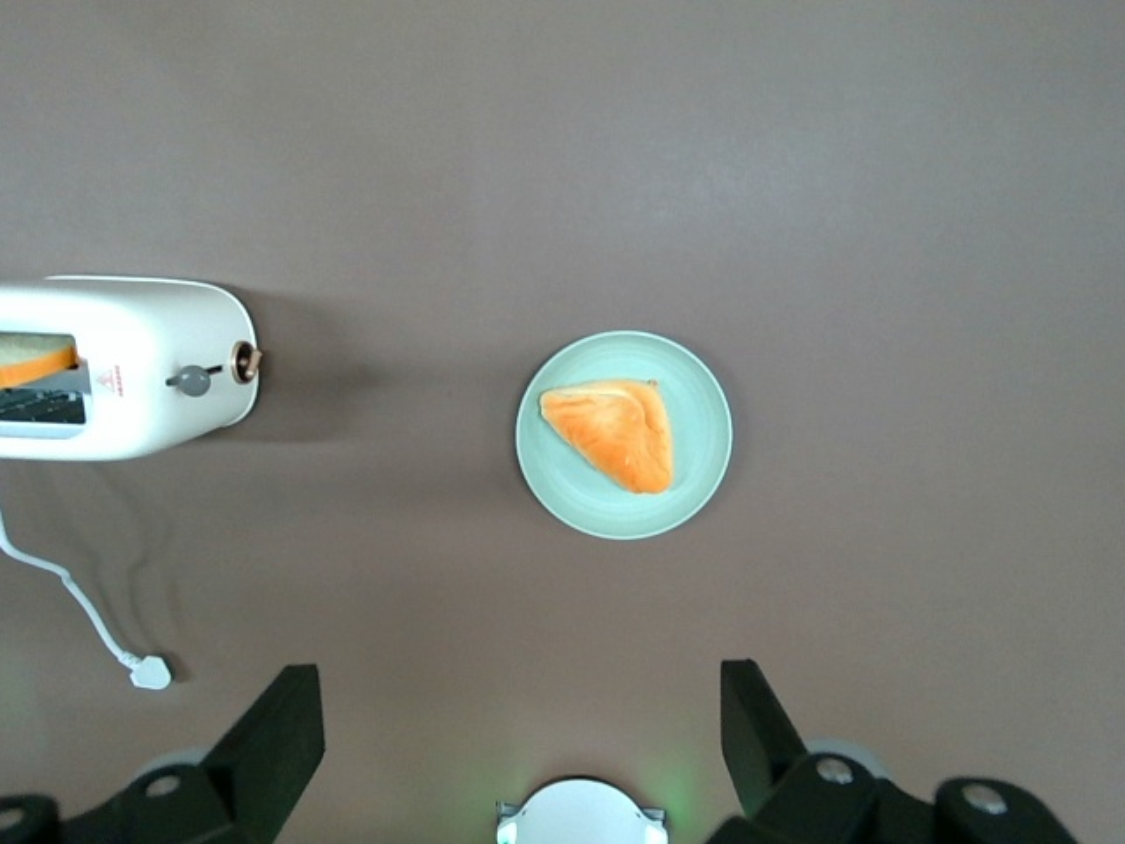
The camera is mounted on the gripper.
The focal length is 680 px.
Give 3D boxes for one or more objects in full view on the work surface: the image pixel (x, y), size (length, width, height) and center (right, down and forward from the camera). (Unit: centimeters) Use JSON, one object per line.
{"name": "light green plate", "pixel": [565, 484], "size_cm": [19.7, 19.4, 1.8], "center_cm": [5.7, 1.4, 63.9]}

